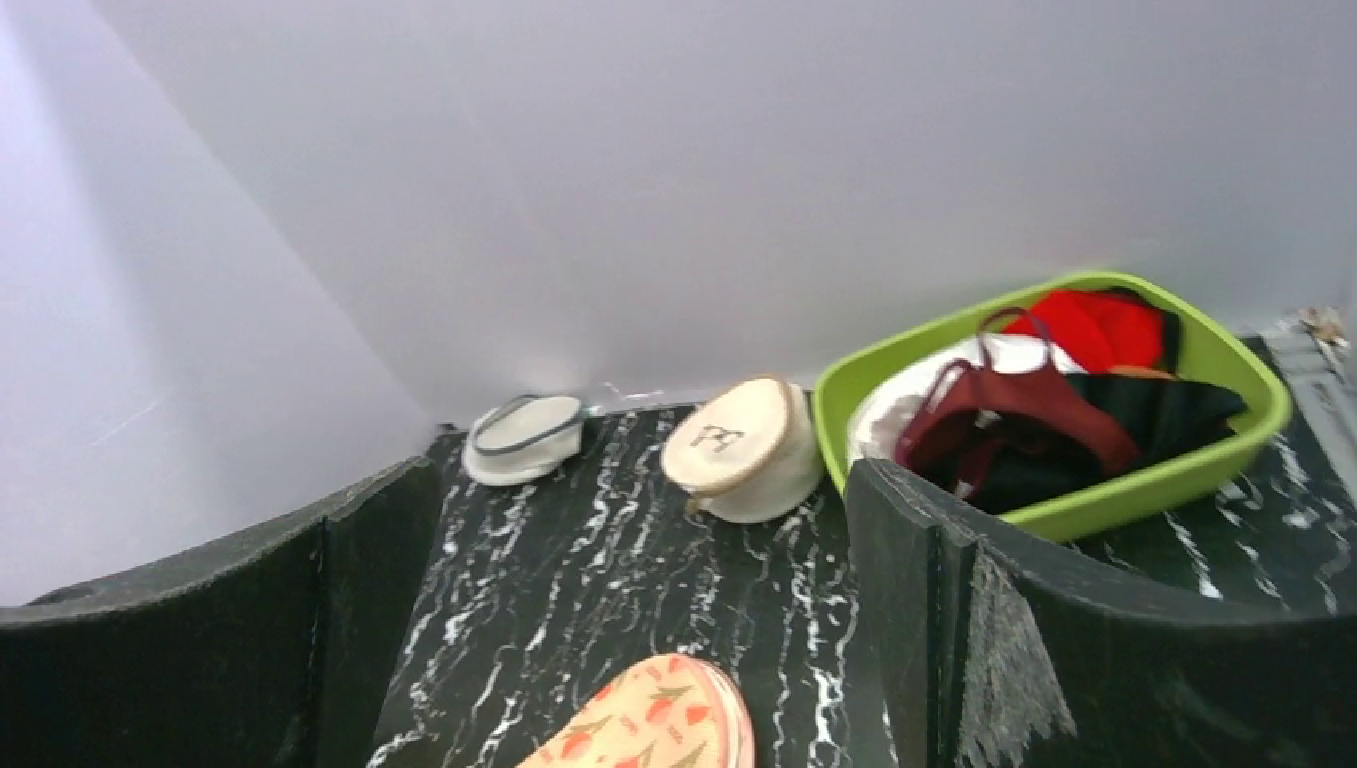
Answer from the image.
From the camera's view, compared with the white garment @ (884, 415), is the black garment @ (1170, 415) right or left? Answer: right
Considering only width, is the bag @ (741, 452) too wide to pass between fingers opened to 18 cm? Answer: no
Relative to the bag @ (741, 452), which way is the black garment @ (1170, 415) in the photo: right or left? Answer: right
